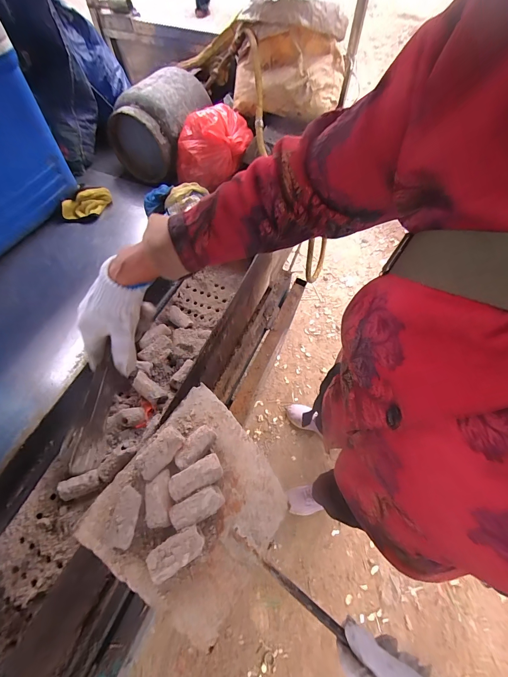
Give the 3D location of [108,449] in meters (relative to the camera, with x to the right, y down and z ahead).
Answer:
(-0.270, 0.206, 0.567)

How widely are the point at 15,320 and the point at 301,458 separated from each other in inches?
41.57

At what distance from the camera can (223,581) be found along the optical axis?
0.428 m

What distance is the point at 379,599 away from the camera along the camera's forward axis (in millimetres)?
998

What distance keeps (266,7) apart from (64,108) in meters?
0.574

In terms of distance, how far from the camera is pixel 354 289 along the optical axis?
1656mm

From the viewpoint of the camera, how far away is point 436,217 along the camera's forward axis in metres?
0.201

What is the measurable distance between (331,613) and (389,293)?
1184 millimetres

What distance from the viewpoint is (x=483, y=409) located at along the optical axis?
0.178 metres

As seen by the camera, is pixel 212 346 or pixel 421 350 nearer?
pixel 421 350

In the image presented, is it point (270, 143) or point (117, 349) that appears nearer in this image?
point (117, 349)

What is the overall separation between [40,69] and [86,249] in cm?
42.9

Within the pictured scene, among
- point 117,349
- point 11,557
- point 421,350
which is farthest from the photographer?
point 11,557

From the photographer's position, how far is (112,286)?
34.1 centimetres

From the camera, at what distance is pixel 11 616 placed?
481mm

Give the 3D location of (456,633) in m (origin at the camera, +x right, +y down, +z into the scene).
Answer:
(0.625, 0.911, 0.942)

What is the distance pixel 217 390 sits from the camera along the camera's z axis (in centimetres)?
81.8

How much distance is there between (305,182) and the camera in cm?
29.3

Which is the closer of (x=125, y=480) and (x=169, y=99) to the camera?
(x=125, y=480)

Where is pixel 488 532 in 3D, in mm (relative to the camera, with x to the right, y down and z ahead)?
(151, 126, 198)

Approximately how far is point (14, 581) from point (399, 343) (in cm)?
69.5

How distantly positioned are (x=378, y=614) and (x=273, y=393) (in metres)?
0.813

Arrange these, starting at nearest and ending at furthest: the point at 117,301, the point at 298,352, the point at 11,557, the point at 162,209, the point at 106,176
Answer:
the point at 117,301, the point at 11,557, the point at 162,209, the point at 106,176, the point at 298,352
